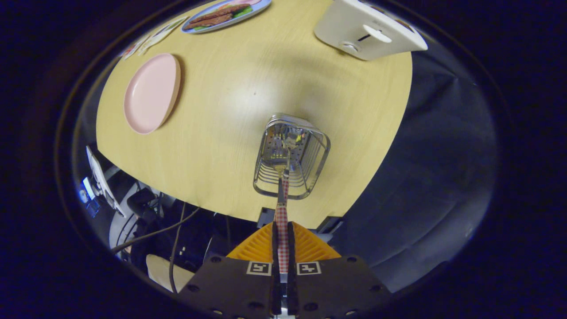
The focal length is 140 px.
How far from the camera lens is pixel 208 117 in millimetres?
224

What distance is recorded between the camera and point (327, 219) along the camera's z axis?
0.357 metres

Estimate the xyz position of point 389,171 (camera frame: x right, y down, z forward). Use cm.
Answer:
(57.0, 5.7, 65.0)

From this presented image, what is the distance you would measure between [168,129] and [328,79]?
0.346 m

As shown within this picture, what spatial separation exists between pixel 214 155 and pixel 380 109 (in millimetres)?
365

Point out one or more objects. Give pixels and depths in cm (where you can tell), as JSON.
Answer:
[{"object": "utensil", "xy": [282, 208], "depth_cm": 14.8}, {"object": "white toaster", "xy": [367, 31]}, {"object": "wooden table", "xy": [230, 97], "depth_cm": 21.3}, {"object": "plate picturing food", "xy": [225, 13]}, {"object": "pink plate", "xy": [150, 93]}, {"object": "wire cutlery holder", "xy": [310, 168]}]

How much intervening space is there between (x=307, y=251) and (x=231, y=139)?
0.238 m

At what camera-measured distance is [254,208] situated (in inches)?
12.73

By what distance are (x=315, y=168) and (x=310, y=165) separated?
1.2 cm

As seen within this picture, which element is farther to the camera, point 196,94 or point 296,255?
point 196,94

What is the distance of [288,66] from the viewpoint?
0.193m

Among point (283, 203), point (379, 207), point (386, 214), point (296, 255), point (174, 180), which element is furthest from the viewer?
point (379, 207)

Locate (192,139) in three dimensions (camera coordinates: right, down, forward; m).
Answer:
(-0.194, -0.055, 0.240)

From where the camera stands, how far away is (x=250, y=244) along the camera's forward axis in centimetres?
9.2

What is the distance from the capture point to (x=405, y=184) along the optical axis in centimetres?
51.2

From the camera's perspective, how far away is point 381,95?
0.222 m

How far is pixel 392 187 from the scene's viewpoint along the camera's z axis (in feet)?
1.913

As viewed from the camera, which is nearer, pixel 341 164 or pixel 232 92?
pixel 232 92
